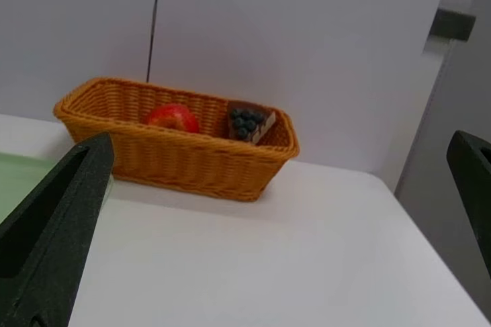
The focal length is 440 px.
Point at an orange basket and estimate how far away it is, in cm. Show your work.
Location: (185, 168)
Edge pixels: (56, 117), (288, 160)
Span in the image = √((288 - 56)² + (160 - 117)²) = 236 px
True span ≈ 26.4 cm
Distance = focal length × true span / span in the image = 440 × 26.4 / 236 = 49.2 cm
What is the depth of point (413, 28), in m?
0.639
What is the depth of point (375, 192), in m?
0.658
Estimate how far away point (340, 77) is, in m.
0.667
